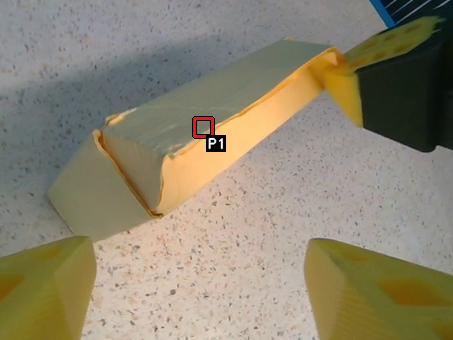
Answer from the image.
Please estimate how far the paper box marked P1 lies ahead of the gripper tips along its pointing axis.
About 4.1 centimeters

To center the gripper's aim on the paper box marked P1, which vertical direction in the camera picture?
Up

